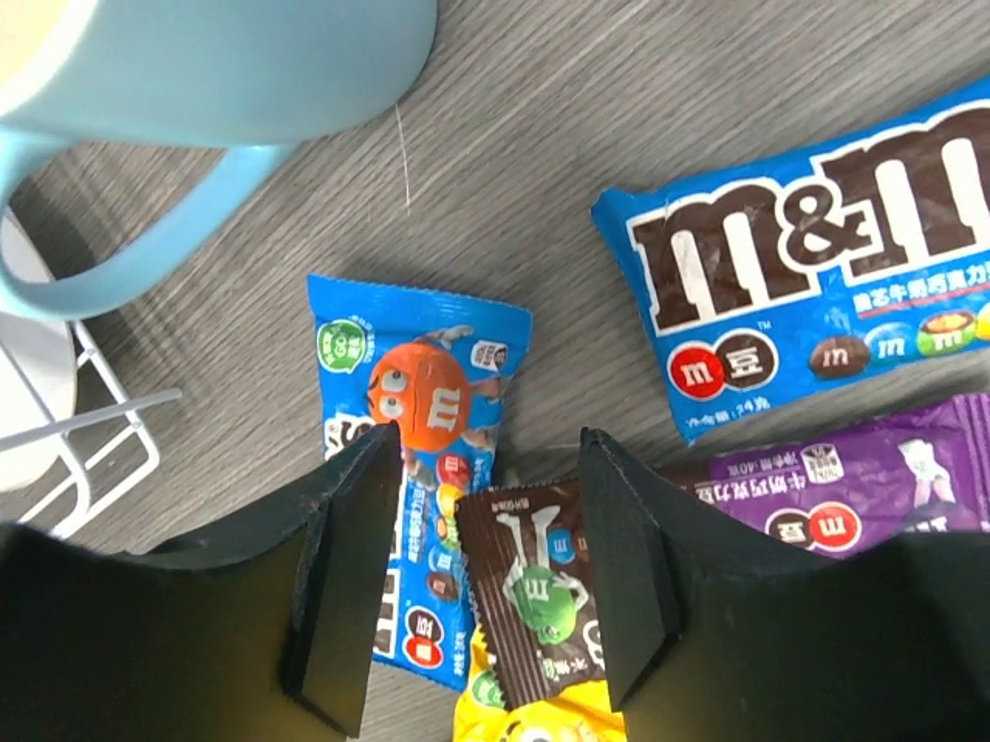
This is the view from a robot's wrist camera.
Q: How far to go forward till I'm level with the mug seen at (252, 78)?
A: Approximately 2.4cm.
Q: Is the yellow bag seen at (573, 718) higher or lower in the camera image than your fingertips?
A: Lower.
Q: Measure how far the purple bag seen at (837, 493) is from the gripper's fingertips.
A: Approximately 8.3cm.
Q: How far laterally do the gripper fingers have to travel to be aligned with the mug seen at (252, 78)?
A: 4.0cm left.
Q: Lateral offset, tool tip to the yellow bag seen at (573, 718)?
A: 2.5cm right.
